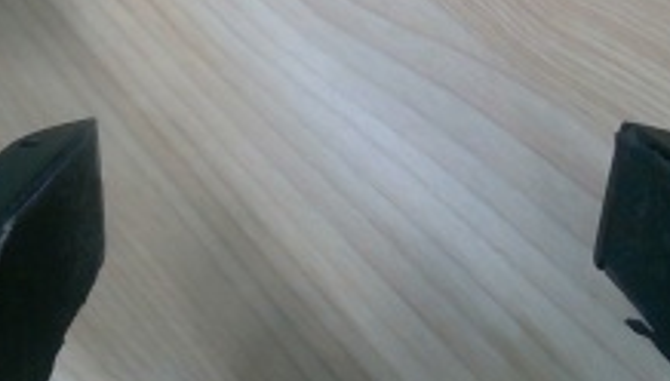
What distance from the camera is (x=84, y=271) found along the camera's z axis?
0.284ft

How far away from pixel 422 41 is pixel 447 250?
5.2cm

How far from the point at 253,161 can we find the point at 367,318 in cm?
4.2

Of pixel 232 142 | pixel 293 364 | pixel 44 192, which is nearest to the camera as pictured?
pixel 44 192

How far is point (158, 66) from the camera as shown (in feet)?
0.52

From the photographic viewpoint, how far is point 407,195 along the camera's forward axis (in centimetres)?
14.3

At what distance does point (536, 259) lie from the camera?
0.445 feet

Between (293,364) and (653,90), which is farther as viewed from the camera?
(653,90)

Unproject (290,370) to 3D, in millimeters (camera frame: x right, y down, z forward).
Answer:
(-9, 34, 129)

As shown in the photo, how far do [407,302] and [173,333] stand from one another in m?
0.05

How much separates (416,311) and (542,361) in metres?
0.02

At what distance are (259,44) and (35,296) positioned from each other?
101mm

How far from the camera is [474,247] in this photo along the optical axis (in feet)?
0.45

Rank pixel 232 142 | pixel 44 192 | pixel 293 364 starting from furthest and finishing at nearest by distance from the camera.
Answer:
pixel 232 142, pixel 293 364, pixel 44 192

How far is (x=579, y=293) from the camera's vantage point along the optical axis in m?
0.13

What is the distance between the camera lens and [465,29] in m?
0.16

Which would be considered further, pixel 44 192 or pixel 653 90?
pixel 653 90

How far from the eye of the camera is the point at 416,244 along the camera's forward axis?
0.14 metres

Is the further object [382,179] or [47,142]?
[382,179]

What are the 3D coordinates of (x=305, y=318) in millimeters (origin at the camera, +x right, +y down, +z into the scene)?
(-6, 25, 133)

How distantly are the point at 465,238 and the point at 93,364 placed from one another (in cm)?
7.8

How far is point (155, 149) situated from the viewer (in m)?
0.15

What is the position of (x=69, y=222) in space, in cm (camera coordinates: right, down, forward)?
(-3.3, 0.4, 8.1)
